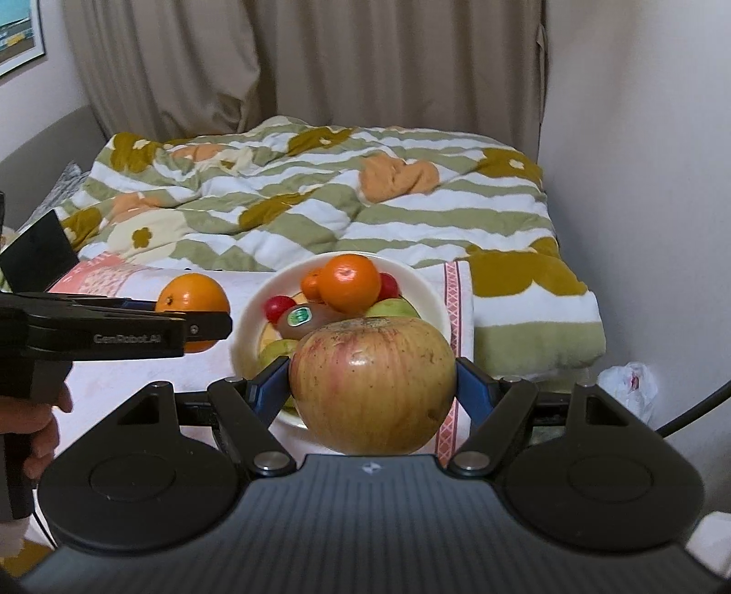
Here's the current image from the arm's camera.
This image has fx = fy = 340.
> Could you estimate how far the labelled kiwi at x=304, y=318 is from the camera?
0.293 metres.
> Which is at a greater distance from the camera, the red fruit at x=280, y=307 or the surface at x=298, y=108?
The surface at x=298, y=108.
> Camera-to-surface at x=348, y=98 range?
1.284 metres.
